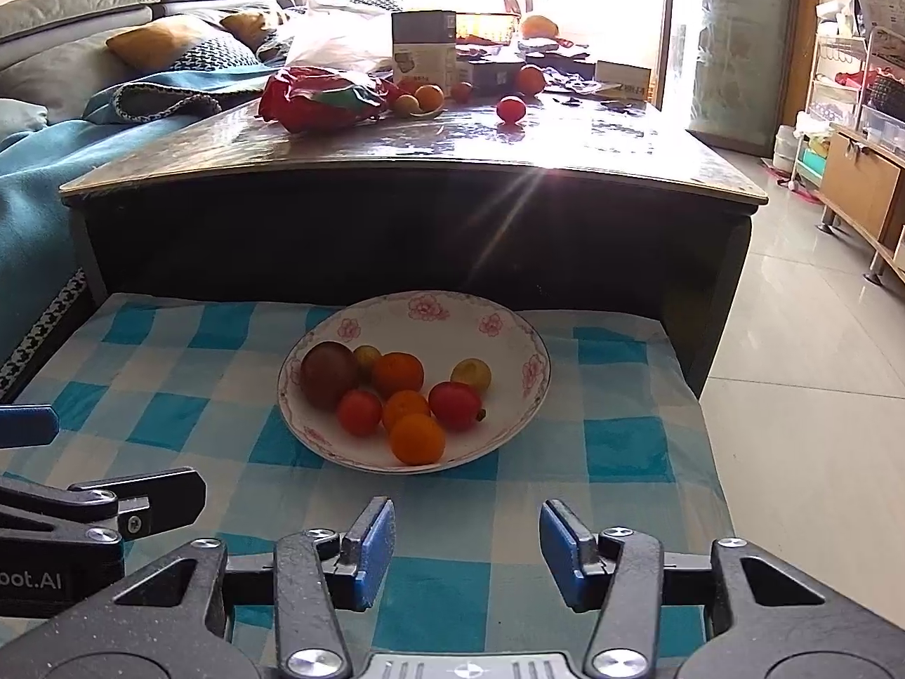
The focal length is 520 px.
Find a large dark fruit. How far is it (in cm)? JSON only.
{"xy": [329, 374], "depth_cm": 31.3}
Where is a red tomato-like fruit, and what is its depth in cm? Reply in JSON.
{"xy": [359, 413], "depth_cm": 30.8}
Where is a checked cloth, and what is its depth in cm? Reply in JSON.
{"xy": [189, 423], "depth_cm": 33.8}
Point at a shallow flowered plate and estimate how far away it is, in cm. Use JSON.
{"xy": [526, 339], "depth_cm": 35.5}
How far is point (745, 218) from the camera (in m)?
0.332
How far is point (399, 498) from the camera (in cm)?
29.3
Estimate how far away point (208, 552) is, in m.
0.081
